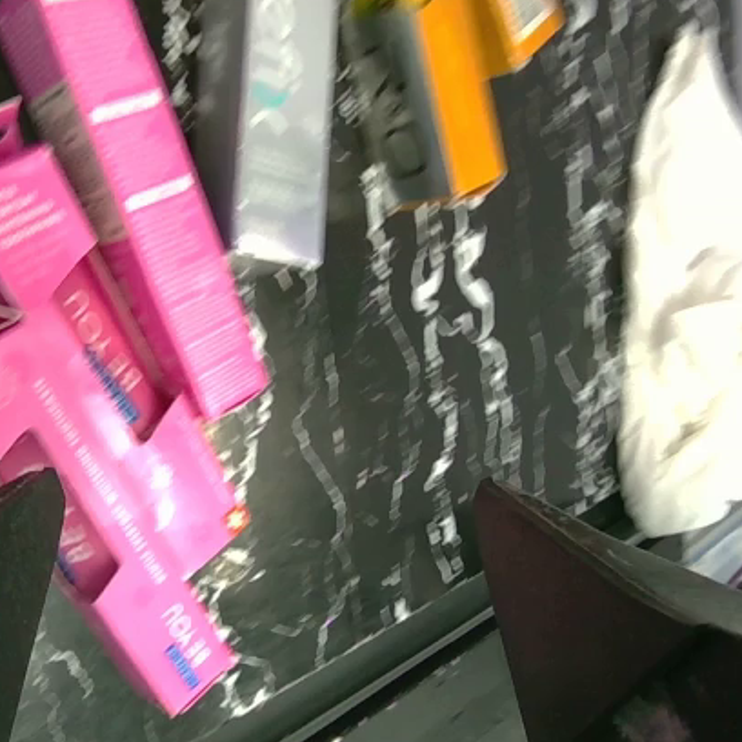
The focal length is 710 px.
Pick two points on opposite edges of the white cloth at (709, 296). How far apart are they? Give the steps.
Physical span ≈ 39.5 cm
Endpoints: (700, 526), (720, 59)
Span in pixels = √((720 − 700)² + (526 − 59)²) = 467 px
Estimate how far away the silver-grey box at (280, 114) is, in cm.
29.4
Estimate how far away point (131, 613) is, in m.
0.255
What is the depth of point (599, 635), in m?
0.094
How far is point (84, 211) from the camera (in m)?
0.256
